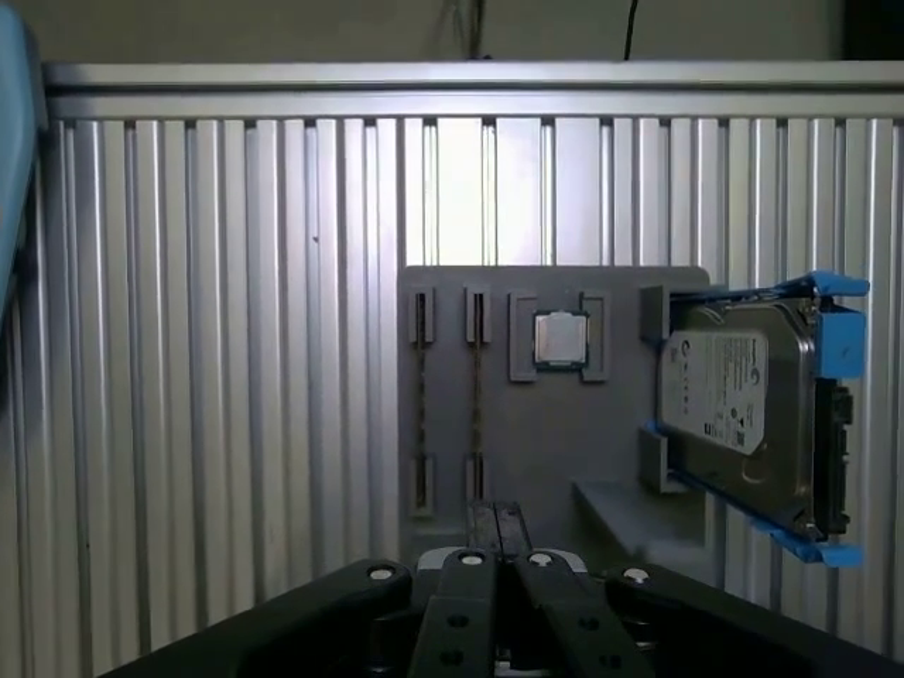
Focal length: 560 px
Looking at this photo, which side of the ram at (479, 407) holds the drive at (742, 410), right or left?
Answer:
right
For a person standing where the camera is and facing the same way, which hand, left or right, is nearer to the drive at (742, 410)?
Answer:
right
